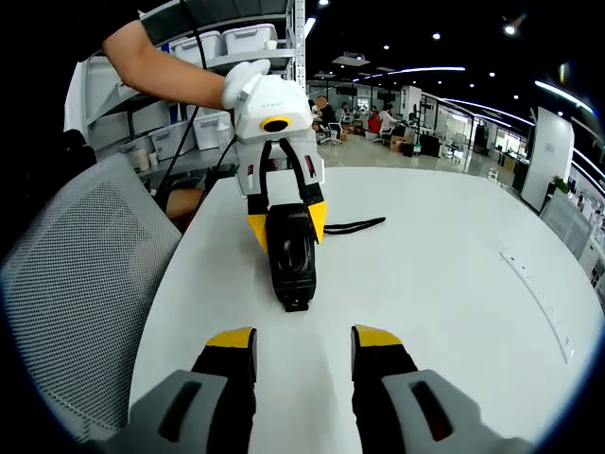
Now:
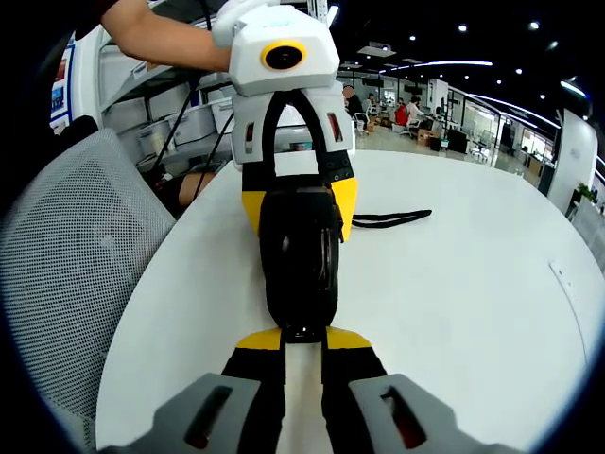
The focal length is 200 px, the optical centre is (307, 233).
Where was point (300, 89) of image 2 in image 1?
[285, 138]
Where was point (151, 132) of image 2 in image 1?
[135, 148]
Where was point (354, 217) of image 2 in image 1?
[325, 227]
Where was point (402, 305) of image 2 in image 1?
[361, 285]
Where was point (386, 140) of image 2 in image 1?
[359, 148]
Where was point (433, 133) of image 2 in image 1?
[405, 139]
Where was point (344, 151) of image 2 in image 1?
[317, 183]
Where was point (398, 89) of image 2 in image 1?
[371, 97]
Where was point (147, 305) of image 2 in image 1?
[173, 301]
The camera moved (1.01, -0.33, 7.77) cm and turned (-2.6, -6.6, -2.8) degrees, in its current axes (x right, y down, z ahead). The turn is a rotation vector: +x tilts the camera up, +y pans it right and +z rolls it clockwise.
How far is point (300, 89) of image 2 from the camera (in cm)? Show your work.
In image 1: (285, 138)
Lens distortion: too large to triangulate
Depth ≈ 13.0 cm
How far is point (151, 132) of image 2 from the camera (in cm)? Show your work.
In image 1: (135, 148)
Lens distortion: too large to triangulate
Depth ≈ 94.6 cm
